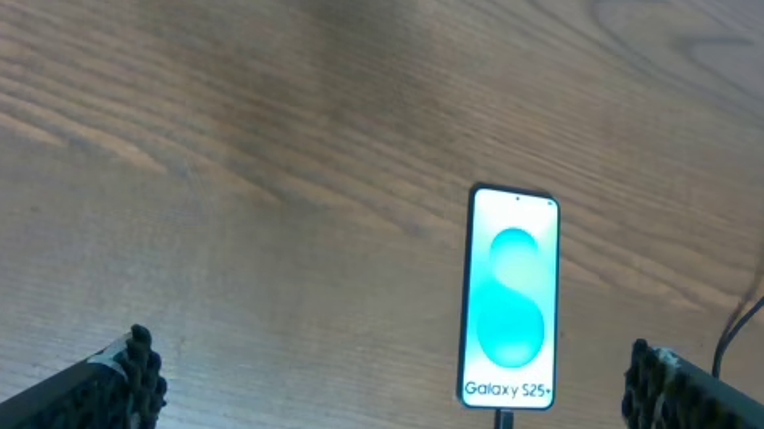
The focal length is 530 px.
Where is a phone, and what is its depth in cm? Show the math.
Pixel: (509, 310)
Edges: (505, 407), (516, 189)
Size in the image = √((516 − 505)² + (407 − 189)²) = 218 px
True size ≈ 15.9 cm
Distance from the camera = focal length × true size / size in the image = 530 × 15.9 / 218 = 38.7 cm
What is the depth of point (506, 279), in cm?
38.7
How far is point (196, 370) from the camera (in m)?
0.32
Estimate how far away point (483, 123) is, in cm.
41.4
